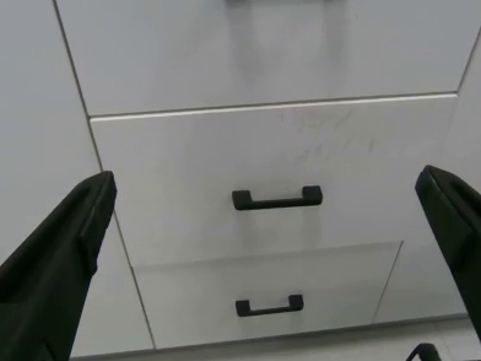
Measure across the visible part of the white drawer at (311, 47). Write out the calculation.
Real span ≈ 36.3 cm
Edges: (70, 47), (471, 47)
Span in the image = 471 − 70 = 401 px
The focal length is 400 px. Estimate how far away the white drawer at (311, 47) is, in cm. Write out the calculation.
Depth = focal length × real span / span in the image = 400 × 36.3 / 401 = 36.2 cm
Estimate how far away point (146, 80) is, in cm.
36.2
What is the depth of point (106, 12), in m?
0.321
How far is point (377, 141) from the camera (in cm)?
43.1
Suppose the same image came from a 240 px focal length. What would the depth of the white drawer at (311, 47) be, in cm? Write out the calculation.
Depth = focal length × real span / span in the image = 240 × 36.3 / 401 = 21.7 cm
